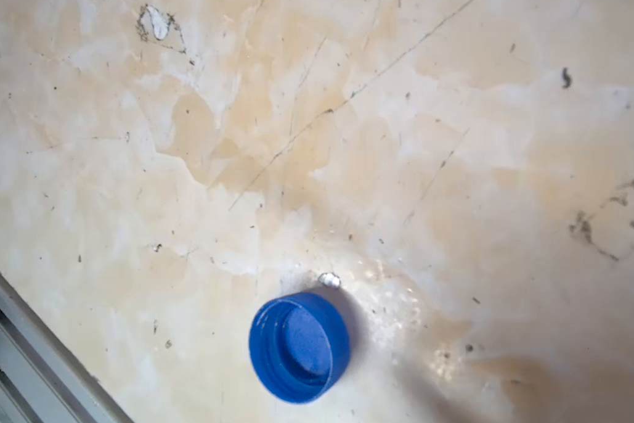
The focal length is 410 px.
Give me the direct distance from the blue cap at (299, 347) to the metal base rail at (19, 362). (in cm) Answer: The blue cap at (299, 347) and the metal base rail at (19, 362) are 19 centimeters apart.
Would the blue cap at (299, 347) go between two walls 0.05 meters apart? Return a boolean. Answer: True
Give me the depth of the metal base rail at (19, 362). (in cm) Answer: The distance between the lens and the metal base rail at (19, 362) is 23 centimeters.
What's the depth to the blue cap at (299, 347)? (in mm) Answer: The distance from the camera to the blue cap at (299, 347) is 142 millimeters.
